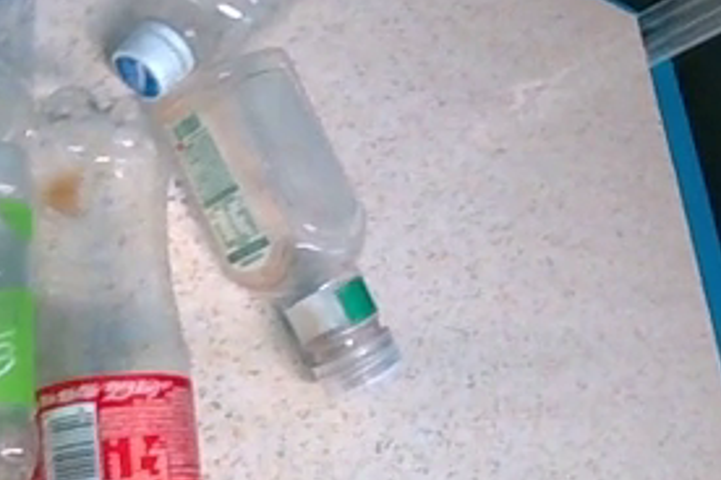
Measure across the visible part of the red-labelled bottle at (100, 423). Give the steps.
True size ≈ 5.5 cm
Edge pixels: (37, 423), (194, 423)
Size in the image = 194 − 37 = 157 px
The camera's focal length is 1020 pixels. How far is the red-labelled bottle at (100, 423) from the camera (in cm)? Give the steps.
Distance = focal length × true size ÷ size in the image = 1020 × 5.5 ÷ 157 = 35.7 cm
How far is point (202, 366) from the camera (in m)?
0.456
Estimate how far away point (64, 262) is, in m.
0.416
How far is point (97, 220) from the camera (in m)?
0.437
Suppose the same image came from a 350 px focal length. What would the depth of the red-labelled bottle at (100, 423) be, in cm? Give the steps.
Distance = focal length × true size ÷ size in the image = 350 × 5.5 ÷ 157 = 12.3 cm
